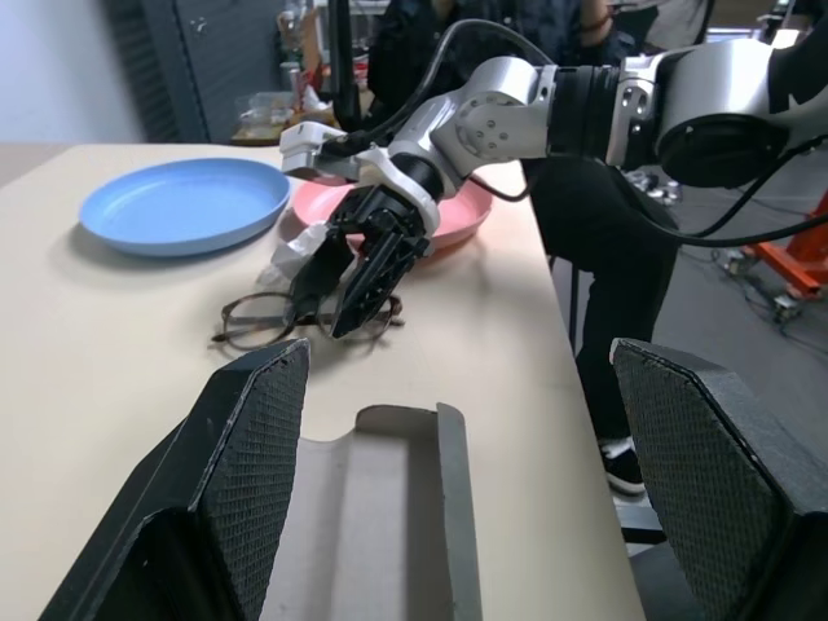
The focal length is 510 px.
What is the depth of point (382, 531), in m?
0.23
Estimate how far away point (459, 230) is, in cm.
44.6
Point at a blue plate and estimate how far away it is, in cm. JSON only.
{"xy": [190, 206], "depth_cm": 52.8}
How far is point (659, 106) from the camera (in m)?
0.32
